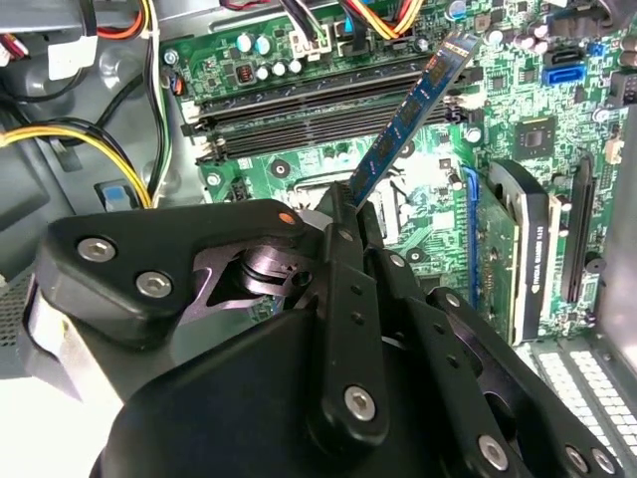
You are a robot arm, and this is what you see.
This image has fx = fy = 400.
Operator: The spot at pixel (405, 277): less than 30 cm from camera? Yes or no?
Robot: yes
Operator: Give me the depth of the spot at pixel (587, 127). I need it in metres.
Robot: It's about 0.215 m away.
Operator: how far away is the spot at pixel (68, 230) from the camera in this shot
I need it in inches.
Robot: Looks like 2.9 in.
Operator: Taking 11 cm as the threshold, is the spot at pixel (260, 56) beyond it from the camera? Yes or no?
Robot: yes
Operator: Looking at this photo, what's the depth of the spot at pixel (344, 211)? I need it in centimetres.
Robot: That's 14.6 cm.
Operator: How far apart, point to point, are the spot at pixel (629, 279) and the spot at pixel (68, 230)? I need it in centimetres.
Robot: About 29.1 cm, straight-line.
